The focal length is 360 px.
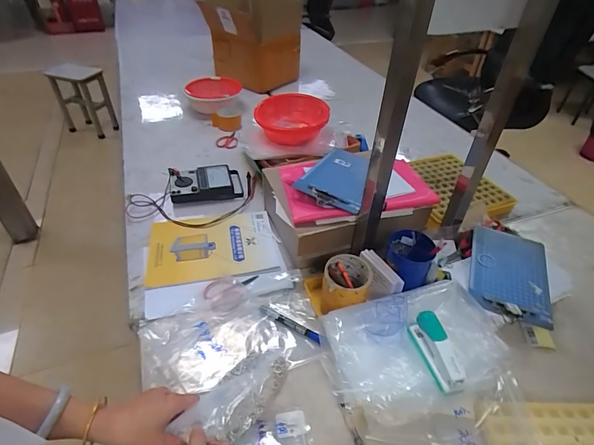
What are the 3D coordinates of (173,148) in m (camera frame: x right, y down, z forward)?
(-0.425, -0.254, 1.239)

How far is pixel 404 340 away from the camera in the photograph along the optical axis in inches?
24.50

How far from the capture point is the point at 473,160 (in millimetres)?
735

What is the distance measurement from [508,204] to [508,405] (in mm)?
557

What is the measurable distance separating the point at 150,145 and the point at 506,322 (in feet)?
3.815

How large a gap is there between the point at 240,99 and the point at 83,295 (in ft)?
4.077

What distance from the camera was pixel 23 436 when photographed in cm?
30.4

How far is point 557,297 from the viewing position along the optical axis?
68.8cm

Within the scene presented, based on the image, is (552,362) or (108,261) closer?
(552,362)

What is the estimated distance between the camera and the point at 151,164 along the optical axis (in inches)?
43.89

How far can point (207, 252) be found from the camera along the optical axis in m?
0.822

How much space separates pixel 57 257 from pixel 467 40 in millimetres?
2589

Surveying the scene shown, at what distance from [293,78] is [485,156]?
121.2 centimetres

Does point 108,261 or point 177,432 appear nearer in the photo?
point 177,432

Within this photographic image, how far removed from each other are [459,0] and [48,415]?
2.324ft

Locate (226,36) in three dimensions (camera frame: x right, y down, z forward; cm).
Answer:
(-32.1, -84.2, 162.7)

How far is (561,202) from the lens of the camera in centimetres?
100.5

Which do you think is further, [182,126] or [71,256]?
[71,256]

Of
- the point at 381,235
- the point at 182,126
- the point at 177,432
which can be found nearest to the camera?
the point at 177,432

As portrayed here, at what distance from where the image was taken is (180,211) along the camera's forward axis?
0.954 meters

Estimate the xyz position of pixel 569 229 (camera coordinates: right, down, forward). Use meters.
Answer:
(0.705, 0.018, 0.927)

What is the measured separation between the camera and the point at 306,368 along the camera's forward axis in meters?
0.621

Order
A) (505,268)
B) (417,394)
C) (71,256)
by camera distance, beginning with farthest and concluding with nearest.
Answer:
(71,256) → (505,268) → (417,394)
